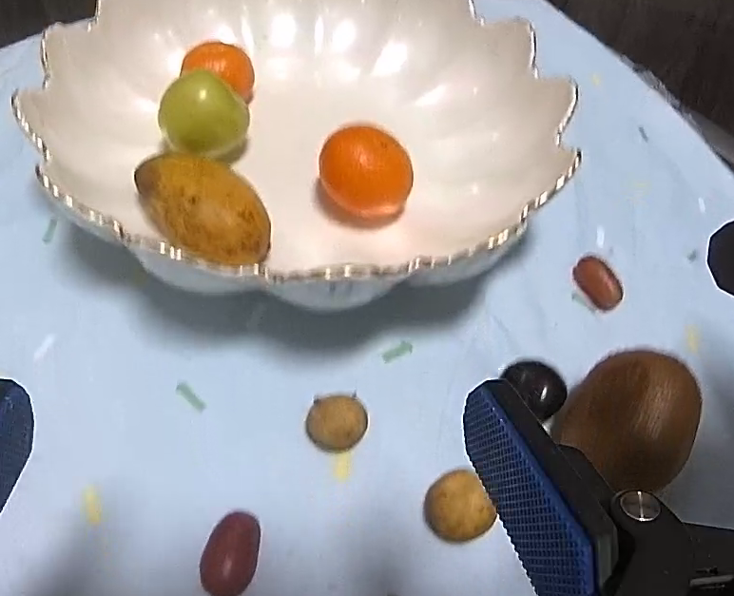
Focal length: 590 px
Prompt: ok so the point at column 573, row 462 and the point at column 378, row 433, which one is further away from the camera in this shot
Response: The point at column 378, row 433 is more distant.

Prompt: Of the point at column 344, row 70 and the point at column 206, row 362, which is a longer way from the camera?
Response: I'd go with the point at column 344, row 70.

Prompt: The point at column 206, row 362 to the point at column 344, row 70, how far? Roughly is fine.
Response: That's roughly 22 centimetres.

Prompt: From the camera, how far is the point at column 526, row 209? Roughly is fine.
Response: Estimated at 23 centimetres.

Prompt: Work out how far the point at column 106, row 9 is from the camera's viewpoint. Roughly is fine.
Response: I'd say 29 centimetres.

